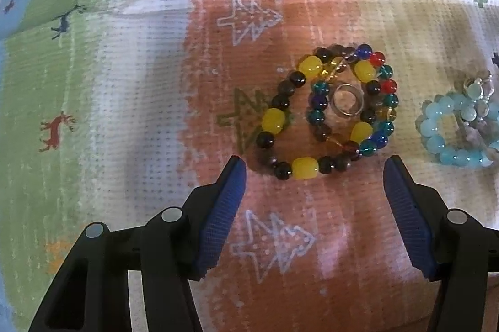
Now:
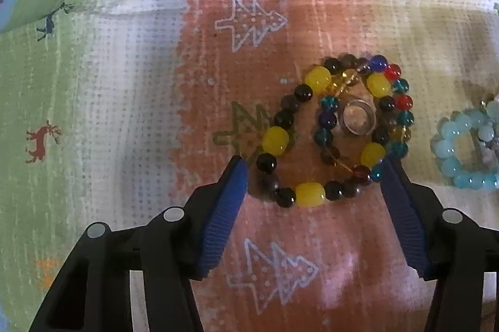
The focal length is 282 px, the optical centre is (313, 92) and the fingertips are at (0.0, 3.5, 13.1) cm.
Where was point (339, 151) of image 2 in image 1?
[330, 129]
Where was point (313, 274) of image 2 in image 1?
[309, 243]
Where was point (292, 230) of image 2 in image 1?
[290, 201]
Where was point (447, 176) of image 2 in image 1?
[432, 153]
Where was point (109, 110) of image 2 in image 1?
[121, 99]
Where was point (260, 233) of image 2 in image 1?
[260, 204]
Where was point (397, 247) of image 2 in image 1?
[390, 220]
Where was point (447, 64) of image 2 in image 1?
[429, 52]
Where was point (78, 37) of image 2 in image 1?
[92, 35]
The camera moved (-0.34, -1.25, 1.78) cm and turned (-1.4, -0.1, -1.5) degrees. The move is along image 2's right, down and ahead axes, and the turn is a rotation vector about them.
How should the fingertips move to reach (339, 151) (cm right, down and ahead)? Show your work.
Same point in image 1: (330, 129)
Lens distortion: small
Corrected for the turn = (330, 129) rotated by (1.4, 0.1, 1.5) degrees = (330, 122)
Disparity in y = 122 - 151 = -29 px
Pixels from centre = 122 - 92 = 30 px
Depth = (focal length * move down - pixels from centre * move ahead) / disparity = (282 * (-1.25) - 30 * 1.78) / (-29) = (-352.5 - 53.4) / (-29) = -405.9 / (-29) = 14.0 cm
Right of the camera = (x - centre x) * depth / focal length = (339 - 313) * 14.0 / 282 = 1.3 cm
Down from the camera = (y - centre y) * depth / focal length = (151 - 92) * 14.0 / 282 = 2.9 cm
From the fingertips = (right, down, depth) - fingertips = (1.3, 2.9, 14.0) - (0.0, 3.5, 13.1) = (1.3, -0.6, 0.9) cm
Is that point where the fingertips would close? maybe
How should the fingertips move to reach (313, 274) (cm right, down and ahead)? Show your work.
Same point in image 1: (309, 243)
Lens distortion: too large to triangulate
Estimated depth ≈ 11.4 cm
Right of the camera ≈ 0.0 cm
Down from the camera ≈ 8.7 cm
From the fingertips = (right, down, depth) - fingertips = (0.0, 8.7, 11.4) - (0.0, 3.5, 13.1) = (0.0, 5.2, -1.7) cm
Is that point where the fingertips would close? no
